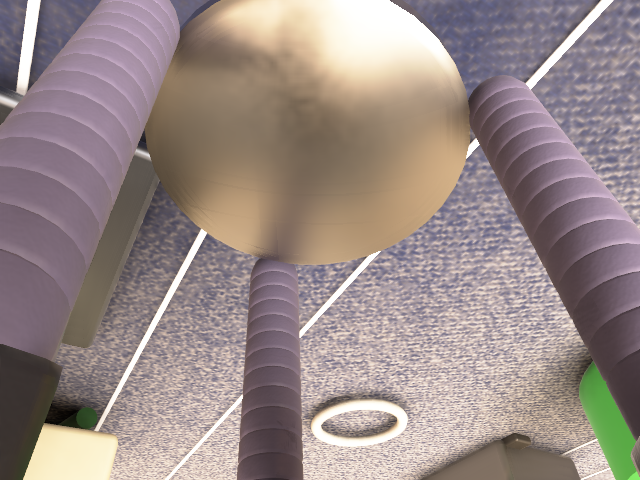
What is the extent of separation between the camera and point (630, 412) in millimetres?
66

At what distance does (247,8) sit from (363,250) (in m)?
0.081

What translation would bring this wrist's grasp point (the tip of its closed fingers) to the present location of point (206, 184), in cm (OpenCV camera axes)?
(-3.0, 1.3, -0.1)

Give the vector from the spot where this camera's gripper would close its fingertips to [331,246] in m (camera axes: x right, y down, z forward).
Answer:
(0.007, 0.031, 0.016)

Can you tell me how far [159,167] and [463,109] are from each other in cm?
8.5

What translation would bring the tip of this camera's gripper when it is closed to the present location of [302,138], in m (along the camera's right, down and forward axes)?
(-0.001, 0.002, -0.012)

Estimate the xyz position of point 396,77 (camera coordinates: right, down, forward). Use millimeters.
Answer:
(19, -40, 114)

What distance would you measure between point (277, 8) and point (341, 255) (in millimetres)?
80

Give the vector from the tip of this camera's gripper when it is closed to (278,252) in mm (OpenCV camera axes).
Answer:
(-11, 33, 18)

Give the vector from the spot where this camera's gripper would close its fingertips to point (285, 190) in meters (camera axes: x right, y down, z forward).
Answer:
(-0.007, 0.015, 0.000)

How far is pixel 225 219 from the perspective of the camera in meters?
0.146

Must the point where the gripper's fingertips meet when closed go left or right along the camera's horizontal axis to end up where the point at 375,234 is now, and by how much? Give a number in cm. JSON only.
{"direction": "right", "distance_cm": 2.1}

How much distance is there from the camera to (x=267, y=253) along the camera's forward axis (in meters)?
0.157

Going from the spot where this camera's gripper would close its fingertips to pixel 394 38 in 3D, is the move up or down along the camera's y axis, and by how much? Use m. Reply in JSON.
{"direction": "up", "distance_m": 0.017}

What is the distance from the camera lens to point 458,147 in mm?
128

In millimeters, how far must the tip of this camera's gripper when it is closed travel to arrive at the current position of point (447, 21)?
143

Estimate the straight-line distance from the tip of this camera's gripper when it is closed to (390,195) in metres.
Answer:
0.029

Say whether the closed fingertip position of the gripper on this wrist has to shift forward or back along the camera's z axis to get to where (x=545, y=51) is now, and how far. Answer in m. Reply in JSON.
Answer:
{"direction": "forward", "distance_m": 0.111}

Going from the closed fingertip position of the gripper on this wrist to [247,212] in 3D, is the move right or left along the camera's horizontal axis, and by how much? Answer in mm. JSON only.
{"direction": "left", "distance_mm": 19}

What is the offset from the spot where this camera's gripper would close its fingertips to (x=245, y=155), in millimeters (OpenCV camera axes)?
(-17, 6, -8)
